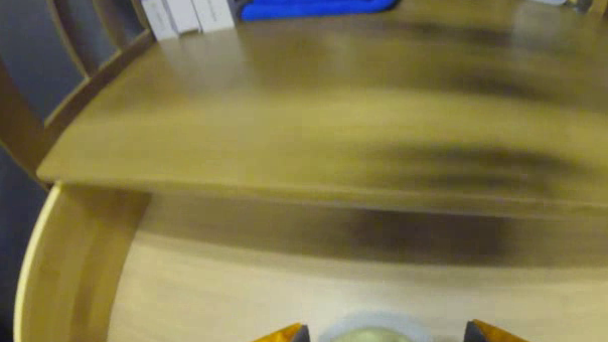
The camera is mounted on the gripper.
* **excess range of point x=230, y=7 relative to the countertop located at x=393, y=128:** 122 millimeters.
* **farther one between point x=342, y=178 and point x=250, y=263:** Point x=250, y=263.
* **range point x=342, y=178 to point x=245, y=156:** 46 millimeters.
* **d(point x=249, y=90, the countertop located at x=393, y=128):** 89 millimeters.
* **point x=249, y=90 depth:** 179 millimeters.
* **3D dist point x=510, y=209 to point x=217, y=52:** 231 millimeters.
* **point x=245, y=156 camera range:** 140 millimeters.
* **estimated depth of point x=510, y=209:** 99 millimeters.
